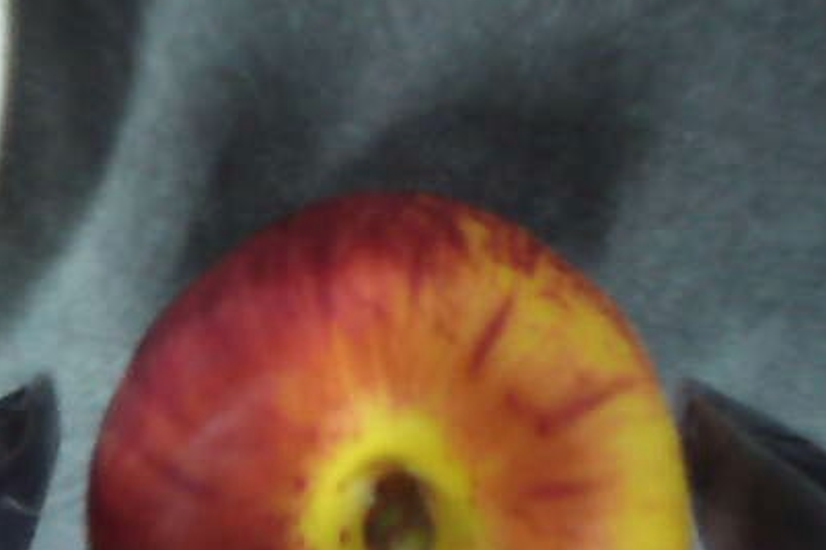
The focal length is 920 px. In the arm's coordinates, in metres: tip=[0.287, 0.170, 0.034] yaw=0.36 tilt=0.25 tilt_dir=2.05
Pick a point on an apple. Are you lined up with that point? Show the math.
Apple: pixel (391, 429)
Where the gripper would land: (369, 405)
Gap right in the picture: about 0.003 m
Gap up in the picture: about 0.010 m, after correcting for the viewing angle (in raw pixels, the point is below the landing spot)
Picture right, in the arm's axes = (cos(yaw), sin(yaw)) = (cos(0.36), sin(0.36)) = (0.936, 0.352)
Picture up, in the arm's axes = (-sin(yaw), cos(yaw)) = (-0.352, 0.936)
Move = gap right * picture right + gap up * picture up = 0.003 * (0.936, 0.352) + 0.010 * (-0.352, 0.936) = (-0.001, 0.010) m
New position = tip + move = (0.287, 0.170) + (-0.001, 0.010) = (0.286, 0.180) m
Distance to move = sqrt((-0.001)^2 + 0.010^2) = 0.010 m
Lined up (within 0.02 m)? 0.010 < 0.02, so yes
